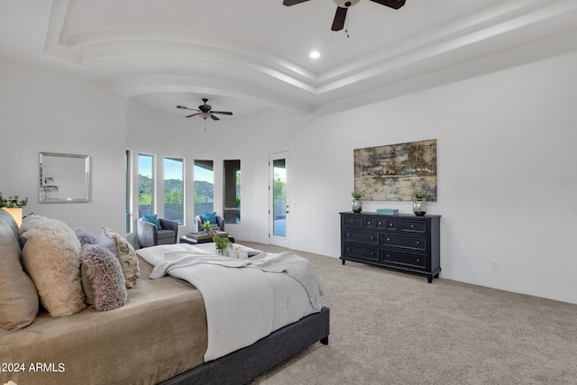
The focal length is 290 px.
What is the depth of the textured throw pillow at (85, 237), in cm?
229.3
